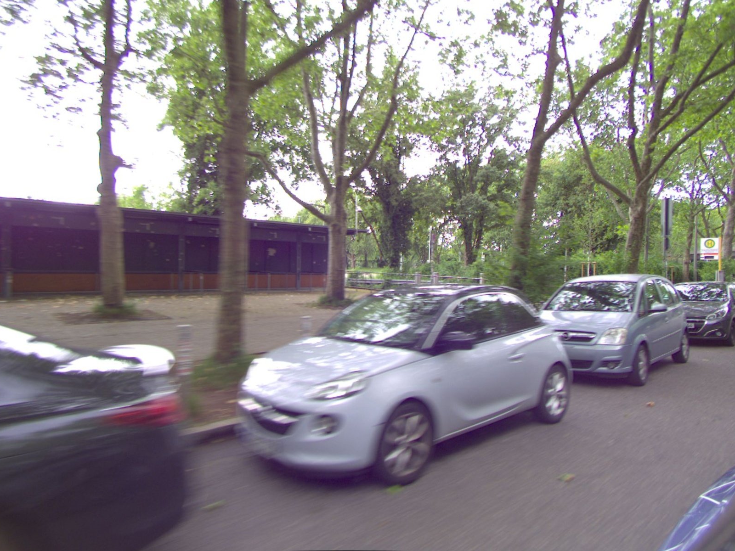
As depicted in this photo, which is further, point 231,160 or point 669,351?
point 669,351

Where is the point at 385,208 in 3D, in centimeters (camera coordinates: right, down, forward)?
(144, -529, 3758)

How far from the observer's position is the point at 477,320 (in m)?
4.88

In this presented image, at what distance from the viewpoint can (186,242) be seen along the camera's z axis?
813 inches

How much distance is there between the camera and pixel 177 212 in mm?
27124

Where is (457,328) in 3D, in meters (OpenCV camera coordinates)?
(1.12, 0.64, 5.79)

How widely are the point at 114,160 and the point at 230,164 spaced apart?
278 inches

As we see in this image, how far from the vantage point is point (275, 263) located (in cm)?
2386

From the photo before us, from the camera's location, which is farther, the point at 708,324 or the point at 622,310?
the point at 708,324

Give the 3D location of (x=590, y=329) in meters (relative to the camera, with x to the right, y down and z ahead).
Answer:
(3.24, 0.76, 6.79)

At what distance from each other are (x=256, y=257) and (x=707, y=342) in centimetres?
1835

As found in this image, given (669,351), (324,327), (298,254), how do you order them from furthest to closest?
1. (298,254)
2. (669,351)
3. (324,327)

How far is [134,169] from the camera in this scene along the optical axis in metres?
11.3

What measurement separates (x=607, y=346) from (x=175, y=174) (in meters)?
30.7

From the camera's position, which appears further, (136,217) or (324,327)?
(136,217)

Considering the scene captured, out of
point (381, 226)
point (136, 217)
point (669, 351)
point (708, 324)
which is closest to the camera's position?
point (669, 351)

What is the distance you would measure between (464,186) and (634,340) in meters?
32.8

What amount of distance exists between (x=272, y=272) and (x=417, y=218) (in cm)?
2068

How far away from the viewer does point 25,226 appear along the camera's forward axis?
1659 cm

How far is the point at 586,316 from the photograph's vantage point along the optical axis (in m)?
7.03

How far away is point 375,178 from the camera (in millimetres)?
37508

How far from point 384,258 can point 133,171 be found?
28.7 metres

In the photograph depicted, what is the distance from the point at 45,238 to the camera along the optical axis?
56.0 ft
